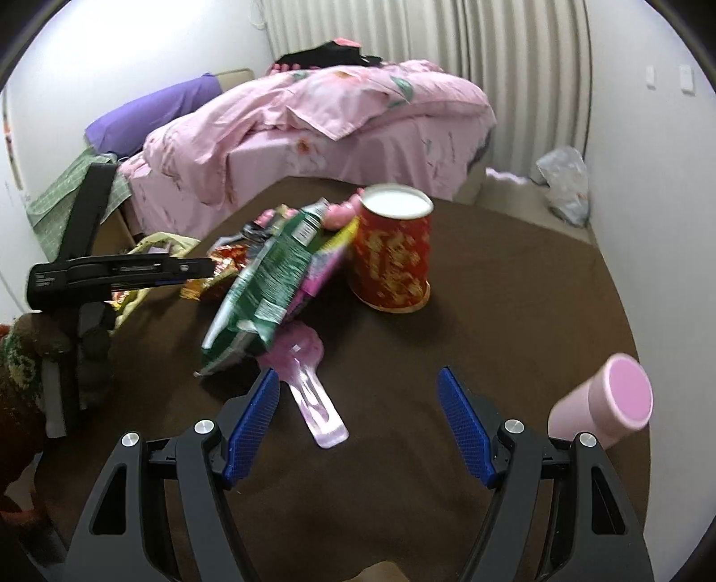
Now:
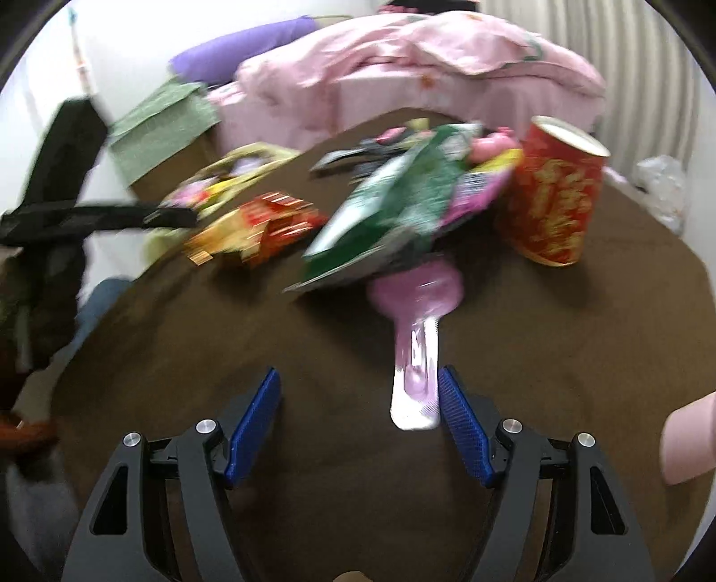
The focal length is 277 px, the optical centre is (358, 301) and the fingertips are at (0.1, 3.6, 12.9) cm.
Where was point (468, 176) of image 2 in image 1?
[315, 257]
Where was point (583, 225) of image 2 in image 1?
[417, 275]
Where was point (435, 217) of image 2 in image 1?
[280, 308]
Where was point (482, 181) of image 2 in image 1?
[323, 262]
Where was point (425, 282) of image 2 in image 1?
[294, 348]
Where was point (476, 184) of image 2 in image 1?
[318, 265]
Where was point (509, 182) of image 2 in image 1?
[346, 256]
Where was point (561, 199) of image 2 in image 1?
[393, 260]
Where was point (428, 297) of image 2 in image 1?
[301, 358]
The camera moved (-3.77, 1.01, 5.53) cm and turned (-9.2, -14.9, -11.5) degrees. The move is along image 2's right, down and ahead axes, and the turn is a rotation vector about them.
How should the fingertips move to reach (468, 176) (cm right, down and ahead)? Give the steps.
Same point in image 1: (315, 257)
Lens distortion: too large to triangulate
Depth ≈ 15.5 cm
Right of the camera ≈ 7.1 cm
Down from the camera ≈ -8.0 cm
From the fingertips = (right, down, depth) - fingertips = (7.1, -8.0, 15.5) - (0.1, 3.6, 12.9) = (7.0, -11.6, 2.6) cm
If I closed now, would that point be between the fingertips? no
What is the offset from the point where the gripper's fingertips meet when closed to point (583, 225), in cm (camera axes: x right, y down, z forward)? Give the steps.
Same point in image 1: (417, 275)
Lens distortion: too large to triangulate
Depth ≈ 12.9 cm
Right of the camera ≈ 14.4 cm
Down from the camera ≈ -4.9 cm
From the fingertips = (right, down, depth) - fingertips = (14.4, -4.9, 12.9) - (0.1, 3.6, 12.9) = (14.3, -8.5, 0.0) cm
If I closed now, would that point be between the fingertips? no
